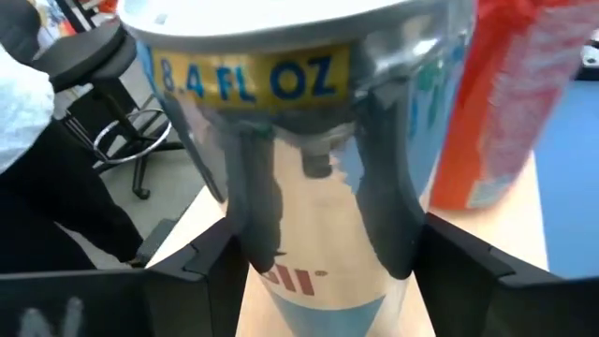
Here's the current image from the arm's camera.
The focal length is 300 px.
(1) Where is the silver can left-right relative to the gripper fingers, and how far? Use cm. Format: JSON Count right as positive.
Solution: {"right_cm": -1.0}
